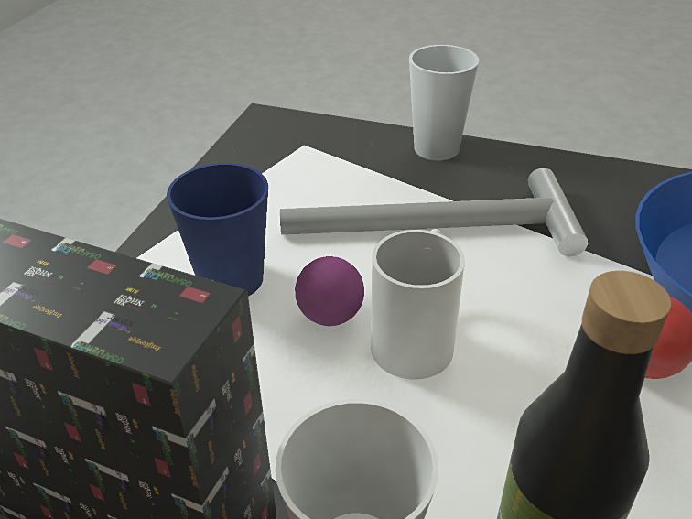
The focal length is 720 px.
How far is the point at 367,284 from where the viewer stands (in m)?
0.636

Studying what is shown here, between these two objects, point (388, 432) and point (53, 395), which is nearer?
point (53, 395)

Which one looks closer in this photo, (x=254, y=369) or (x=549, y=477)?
(x=549, y=477)

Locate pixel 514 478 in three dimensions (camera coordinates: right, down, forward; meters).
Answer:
(0.082, 0.106, 0.350)

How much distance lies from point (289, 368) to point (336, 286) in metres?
0.073

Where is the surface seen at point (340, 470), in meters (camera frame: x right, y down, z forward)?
(-0.004, 0.128, 0.437)

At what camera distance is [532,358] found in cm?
56.7

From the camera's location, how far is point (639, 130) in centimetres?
269.9

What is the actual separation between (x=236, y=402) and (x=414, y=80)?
49.2 centimetres

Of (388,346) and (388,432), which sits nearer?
(388,432)

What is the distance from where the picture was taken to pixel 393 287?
50.0 centimetres

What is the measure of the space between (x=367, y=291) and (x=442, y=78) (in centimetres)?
24.4

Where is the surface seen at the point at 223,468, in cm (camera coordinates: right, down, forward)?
(-6.0, 10.2, 35.3)

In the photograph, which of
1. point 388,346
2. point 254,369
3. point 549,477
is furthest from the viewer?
point 388,346

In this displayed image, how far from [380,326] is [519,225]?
23.8 cm

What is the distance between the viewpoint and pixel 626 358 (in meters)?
0.282

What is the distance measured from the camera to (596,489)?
31.5 cm

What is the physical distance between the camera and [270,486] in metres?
0.424

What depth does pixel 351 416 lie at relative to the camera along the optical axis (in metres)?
0.416

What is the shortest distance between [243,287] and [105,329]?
306 millimetres

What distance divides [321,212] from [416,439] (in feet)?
1.047

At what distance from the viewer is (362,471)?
44.0 centimetres

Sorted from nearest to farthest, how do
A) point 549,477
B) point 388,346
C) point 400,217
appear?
point 549,477, point 388,346, point 400,217
